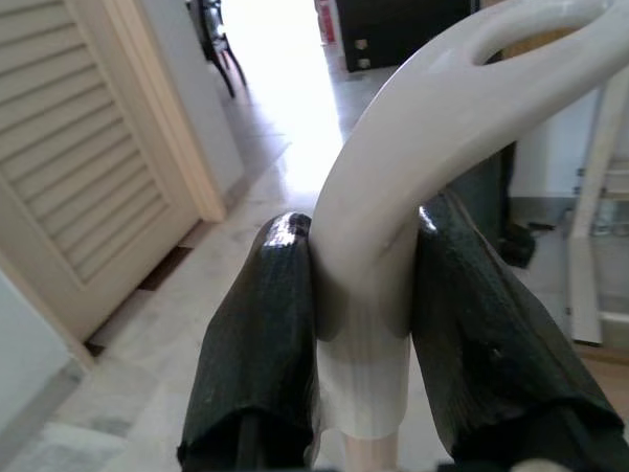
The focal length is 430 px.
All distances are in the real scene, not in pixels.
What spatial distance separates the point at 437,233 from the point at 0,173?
1231mm

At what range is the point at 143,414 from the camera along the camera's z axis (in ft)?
3.267

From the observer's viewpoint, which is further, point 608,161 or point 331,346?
point 608,161

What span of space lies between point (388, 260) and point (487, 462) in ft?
0.163

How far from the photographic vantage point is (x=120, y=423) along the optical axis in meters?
0.993

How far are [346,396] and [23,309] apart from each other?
3.722 ft

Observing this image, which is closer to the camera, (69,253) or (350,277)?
(350,277)

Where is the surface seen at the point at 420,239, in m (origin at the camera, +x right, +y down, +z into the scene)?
(0.018, 0.001, 0.073)

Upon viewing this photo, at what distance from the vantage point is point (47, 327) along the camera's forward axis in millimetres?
1040

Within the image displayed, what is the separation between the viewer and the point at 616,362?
0.804 metres

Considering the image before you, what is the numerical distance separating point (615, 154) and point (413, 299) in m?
1.207

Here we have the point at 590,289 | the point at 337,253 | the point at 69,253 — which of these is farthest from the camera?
the point at 69,253

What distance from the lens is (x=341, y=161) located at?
72mm

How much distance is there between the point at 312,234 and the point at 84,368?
127.5 centimetres

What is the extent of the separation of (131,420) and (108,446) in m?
0.068

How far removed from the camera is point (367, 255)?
6.9 centimetres

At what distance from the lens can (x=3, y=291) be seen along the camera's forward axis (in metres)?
0.951

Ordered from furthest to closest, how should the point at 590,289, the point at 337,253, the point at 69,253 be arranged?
the point at 69,253, the point at 590,289, the point at 337,253

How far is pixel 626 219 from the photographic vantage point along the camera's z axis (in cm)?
107.9

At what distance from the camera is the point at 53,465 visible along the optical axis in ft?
3.104

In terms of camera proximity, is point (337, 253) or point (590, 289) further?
point (590, 289)

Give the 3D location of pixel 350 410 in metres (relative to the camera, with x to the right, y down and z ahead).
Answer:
(0.009, 0.042, 0.102)

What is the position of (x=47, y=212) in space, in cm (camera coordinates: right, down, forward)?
(-70.8, -6.1, 112.0)
